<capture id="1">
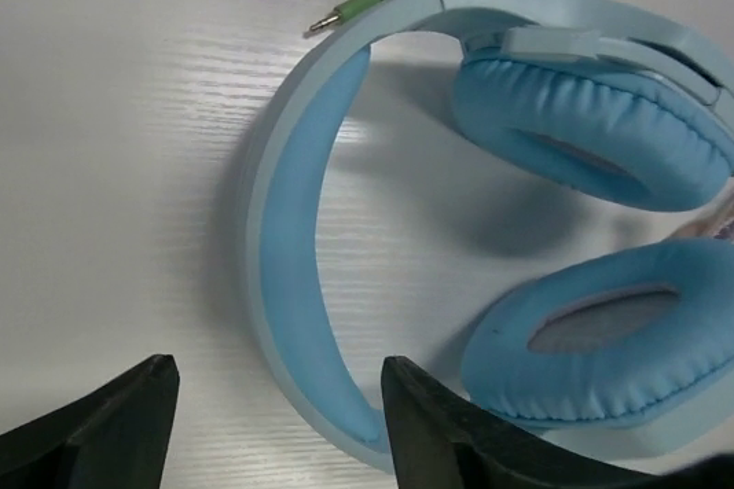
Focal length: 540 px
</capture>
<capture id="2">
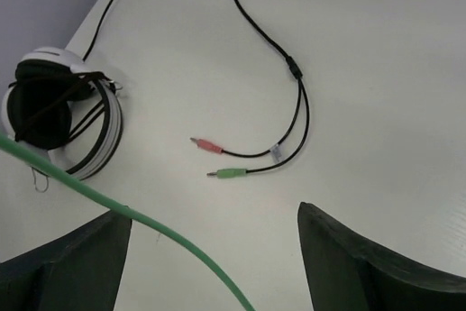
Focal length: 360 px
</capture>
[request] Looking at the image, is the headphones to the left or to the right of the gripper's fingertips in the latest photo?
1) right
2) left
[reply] 2) left
